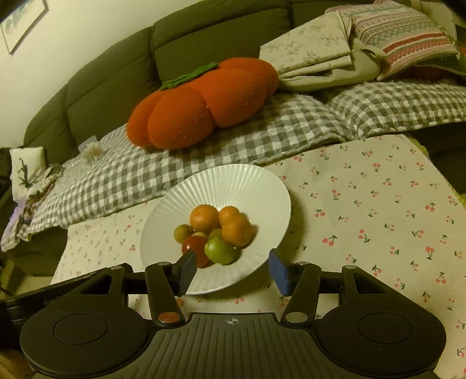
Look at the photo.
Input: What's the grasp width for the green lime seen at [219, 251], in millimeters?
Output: 35 millimeters
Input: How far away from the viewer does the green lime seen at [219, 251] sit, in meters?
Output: 0.229 meters
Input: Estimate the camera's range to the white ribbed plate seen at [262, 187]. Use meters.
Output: 0.299 meters
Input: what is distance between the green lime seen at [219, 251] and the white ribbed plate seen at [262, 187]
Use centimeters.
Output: 11.5 centimeters
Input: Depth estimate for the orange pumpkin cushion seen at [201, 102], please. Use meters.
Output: 0.348 meters
